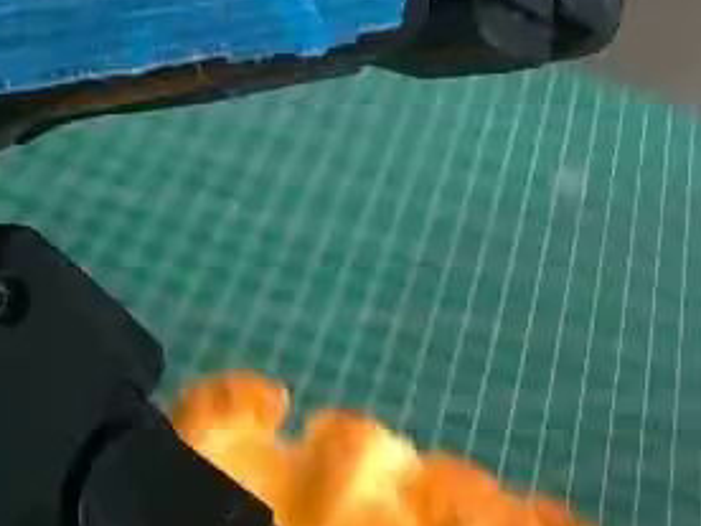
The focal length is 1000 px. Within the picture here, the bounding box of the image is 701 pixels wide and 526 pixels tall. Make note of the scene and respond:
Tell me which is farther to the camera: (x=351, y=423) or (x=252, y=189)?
(x=252, y=189)

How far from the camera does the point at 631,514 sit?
28.1 centimetres

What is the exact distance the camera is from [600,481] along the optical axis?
11.23 inches

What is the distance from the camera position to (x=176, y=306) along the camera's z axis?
29.1 centimetres

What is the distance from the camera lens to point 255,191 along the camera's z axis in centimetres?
32.5

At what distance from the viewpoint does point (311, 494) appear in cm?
21.7

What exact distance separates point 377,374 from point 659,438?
8.8cm

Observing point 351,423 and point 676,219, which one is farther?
point 676,219

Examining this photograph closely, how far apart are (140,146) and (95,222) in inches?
1.39

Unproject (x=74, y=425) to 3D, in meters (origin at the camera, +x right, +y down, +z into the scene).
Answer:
(-0.023, 0.014, 0.088)

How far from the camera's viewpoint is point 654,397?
30.8 cm

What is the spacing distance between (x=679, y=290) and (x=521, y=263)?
5.8cm

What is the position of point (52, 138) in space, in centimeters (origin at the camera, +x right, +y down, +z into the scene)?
(-9.4, -4.0, 32.1)

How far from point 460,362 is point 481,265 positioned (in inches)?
1.56

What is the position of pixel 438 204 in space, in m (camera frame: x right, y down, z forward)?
(0.030, -0.020, 0.338)

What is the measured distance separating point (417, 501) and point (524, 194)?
0.157 metres

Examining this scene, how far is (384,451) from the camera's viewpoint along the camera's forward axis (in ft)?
0.747

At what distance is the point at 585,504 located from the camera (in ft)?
0.917

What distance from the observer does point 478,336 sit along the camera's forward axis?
307 mm

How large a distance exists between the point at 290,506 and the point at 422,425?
76 mm
